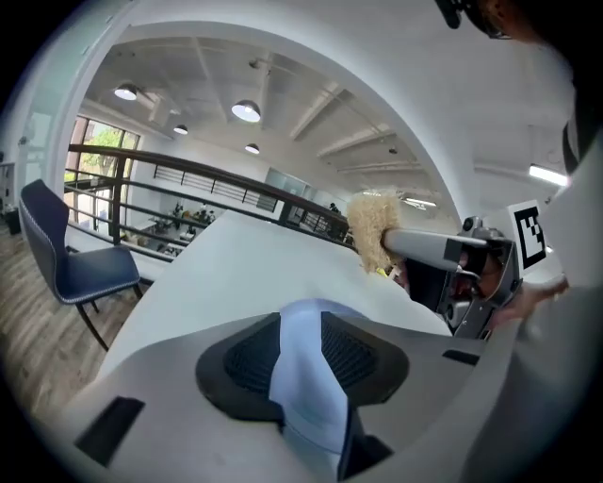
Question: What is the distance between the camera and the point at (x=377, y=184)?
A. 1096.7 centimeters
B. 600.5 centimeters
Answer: B.

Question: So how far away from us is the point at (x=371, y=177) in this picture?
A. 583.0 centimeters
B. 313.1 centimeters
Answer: A.

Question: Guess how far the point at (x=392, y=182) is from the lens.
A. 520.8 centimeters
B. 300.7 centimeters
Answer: A.

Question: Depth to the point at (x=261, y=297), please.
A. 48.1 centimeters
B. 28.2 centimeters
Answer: B.

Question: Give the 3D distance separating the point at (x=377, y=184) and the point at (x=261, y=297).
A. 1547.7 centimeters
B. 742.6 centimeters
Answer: B.

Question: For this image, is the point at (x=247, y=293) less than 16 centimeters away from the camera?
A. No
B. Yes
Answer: A.

